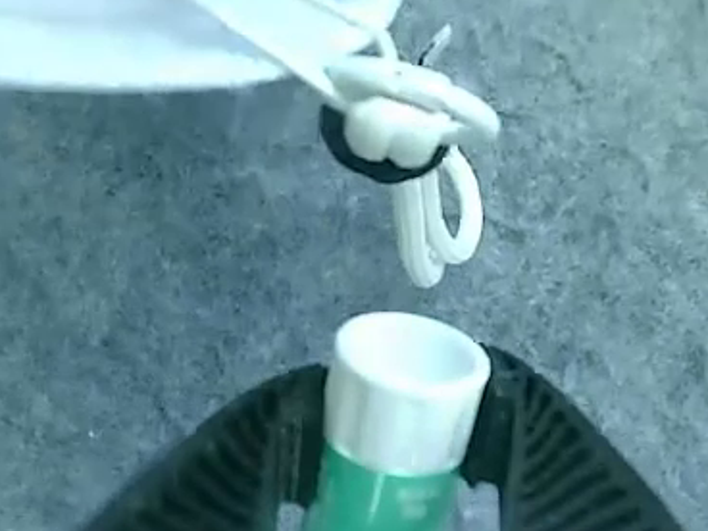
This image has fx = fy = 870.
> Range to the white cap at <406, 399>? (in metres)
about 0.115 m
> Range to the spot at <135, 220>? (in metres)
about 0.258 m
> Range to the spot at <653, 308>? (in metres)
about 0.246 m
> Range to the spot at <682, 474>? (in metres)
about 0.245 m
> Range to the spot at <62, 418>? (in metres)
about 0.260 m
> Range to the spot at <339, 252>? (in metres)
about 0.253 m
